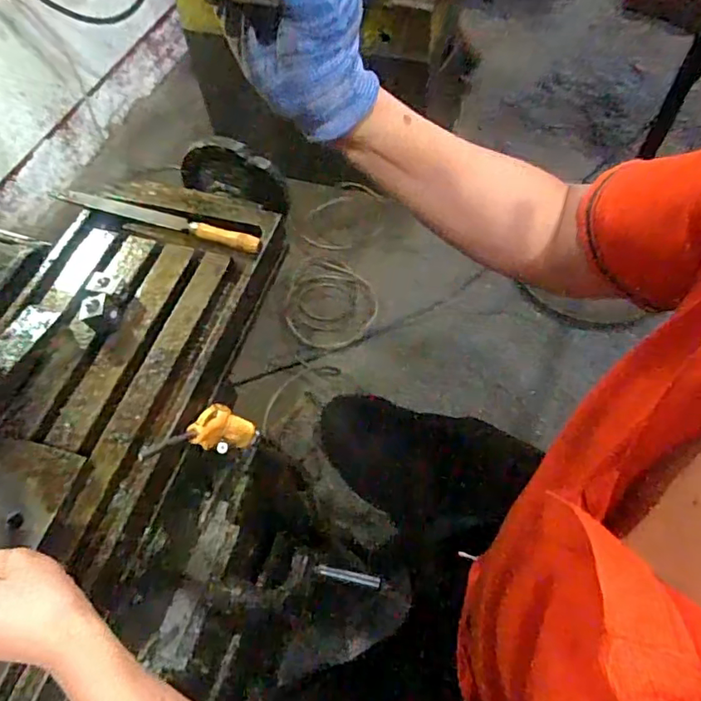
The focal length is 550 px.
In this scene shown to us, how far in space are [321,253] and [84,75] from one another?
111.6 centimetres

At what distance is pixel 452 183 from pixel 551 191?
0.075 m

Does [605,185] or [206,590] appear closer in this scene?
[605,185]

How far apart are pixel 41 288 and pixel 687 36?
72.0 cm

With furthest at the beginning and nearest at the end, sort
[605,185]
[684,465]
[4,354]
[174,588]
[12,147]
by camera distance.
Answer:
[12,147], [174,588], [4,354], [605,185], [684,465]

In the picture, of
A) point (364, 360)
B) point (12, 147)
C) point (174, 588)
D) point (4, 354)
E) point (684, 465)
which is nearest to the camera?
point (684, 465)

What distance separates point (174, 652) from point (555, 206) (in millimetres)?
543

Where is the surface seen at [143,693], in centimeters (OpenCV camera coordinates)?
(-12.3, 20.4, 32.5)

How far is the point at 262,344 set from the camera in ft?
5.116

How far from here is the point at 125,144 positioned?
7.376 ft

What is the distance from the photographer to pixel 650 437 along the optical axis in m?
0.238

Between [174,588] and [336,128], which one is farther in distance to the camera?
[174,588]

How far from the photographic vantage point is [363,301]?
164.5 centimetres

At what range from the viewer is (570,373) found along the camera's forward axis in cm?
150.6

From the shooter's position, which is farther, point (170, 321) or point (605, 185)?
point (170, 321)

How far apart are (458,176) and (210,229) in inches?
13.06

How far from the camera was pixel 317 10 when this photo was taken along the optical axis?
25.9 centimetres

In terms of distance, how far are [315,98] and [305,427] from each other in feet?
3.324

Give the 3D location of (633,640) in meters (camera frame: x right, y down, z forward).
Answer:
(0.089, 0.092, 0.173)

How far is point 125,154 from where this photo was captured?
2.238 metres

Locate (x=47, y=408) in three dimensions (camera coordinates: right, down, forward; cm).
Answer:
(-28.7, 5.5, 51.9)

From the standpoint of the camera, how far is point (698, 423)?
0.224m

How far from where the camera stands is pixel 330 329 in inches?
63.58
